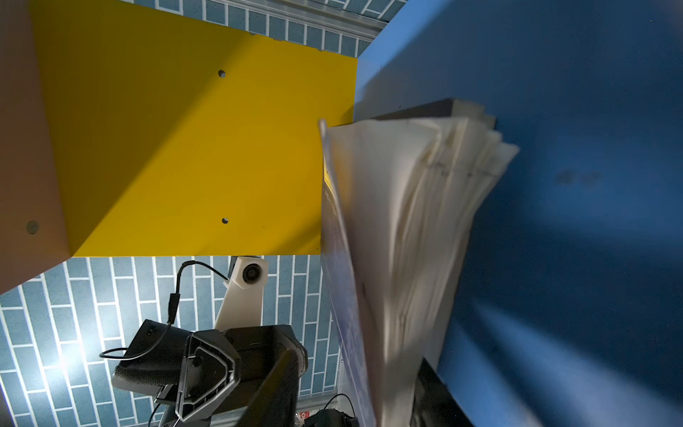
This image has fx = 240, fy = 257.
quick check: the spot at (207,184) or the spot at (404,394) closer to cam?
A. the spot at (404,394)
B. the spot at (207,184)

A

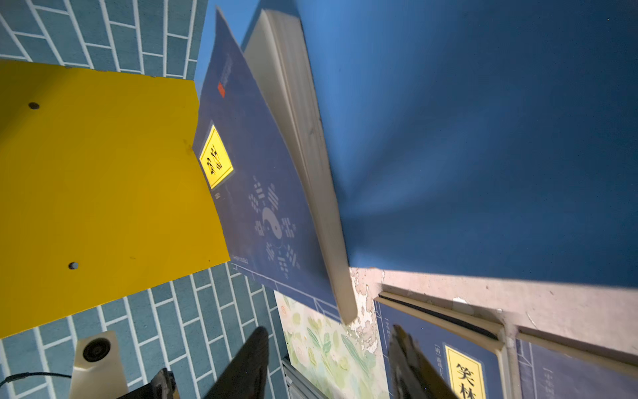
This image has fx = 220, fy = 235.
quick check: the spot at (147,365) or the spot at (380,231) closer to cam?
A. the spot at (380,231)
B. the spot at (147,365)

A

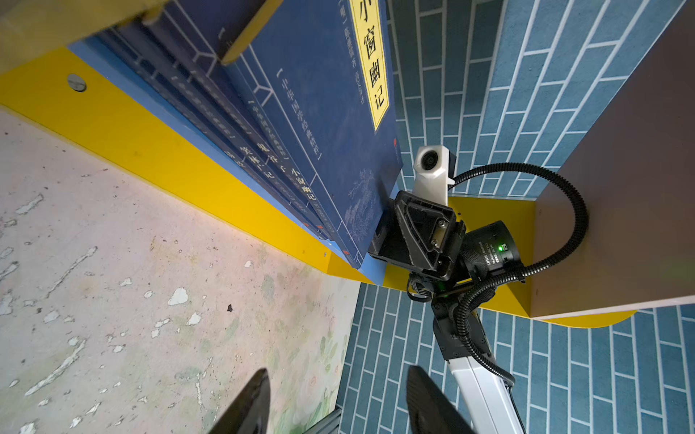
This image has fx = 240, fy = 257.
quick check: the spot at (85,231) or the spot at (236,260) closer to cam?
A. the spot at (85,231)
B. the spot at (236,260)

A

